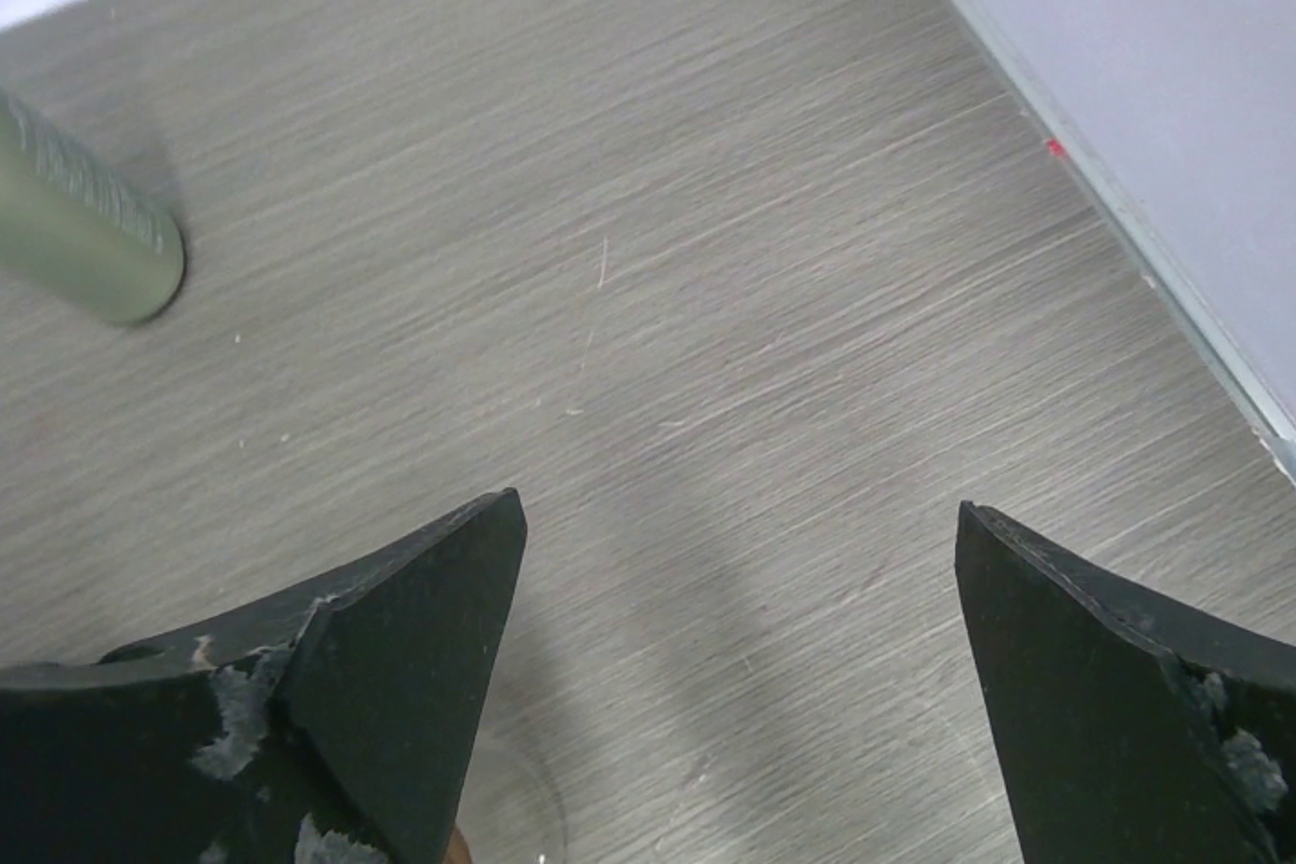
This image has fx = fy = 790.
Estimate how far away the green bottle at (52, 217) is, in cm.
34.7
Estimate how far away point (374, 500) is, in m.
0.370
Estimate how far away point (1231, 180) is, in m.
0.356
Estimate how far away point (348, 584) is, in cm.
10.0
